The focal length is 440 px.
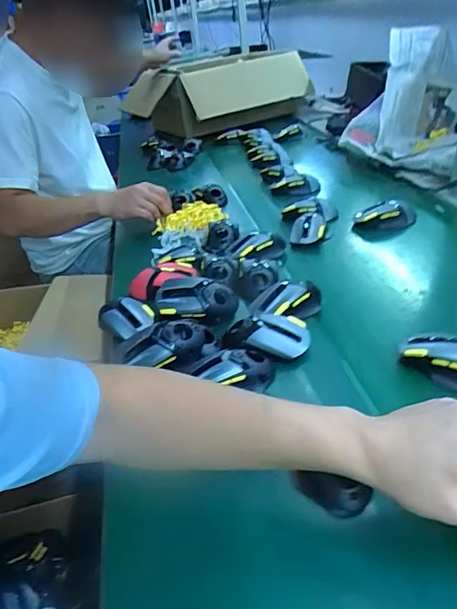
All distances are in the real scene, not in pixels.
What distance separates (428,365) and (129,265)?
0.686m

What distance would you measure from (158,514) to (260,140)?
4.056 feet

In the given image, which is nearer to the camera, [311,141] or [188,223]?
[188,223]

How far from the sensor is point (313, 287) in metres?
0.676

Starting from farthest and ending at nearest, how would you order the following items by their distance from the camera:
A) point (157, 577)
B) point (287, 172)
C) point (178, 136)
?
point (178, 136) → point (287, 172) → point (157, 577)

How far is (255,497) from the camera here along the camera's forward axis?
1.354 feet

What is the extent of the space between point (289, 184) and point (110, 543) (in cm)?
90.1

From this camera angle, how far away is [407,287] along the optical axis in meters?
0.702

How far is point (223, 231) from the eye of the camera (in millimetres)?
868

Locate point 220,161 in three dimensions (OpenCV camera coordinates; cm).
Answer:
(-2.9, -44.6, 144.6)

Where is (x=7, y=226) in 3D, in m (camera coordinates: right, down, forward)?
(-0.510, -0.177, 1.015)

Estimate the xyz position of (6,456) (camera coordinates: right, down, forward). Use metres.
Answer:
(-0.146, 0.100, 0.276)

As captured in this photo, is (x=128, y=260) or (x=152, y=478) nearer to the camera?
(x=152, y=478)

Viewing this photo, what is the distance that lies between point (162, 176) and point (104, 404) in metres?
1.181

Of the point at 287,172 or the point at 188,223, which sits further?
the point at 287,172

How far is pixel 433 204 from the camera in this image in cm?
94.7

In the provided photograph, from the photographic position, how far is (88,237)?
1.234 metres

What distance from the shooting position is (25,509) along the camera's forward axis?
39.39 inches

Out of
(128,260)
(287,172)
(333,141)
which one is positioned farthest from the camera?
(333,141)

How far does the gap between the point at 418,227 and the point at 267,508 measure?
663 millimetres

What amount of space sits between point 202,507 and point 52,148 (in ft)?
3.578

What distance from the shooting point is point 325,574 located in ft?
1.187

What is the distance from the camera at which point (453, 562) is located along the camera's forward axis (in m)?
0.345
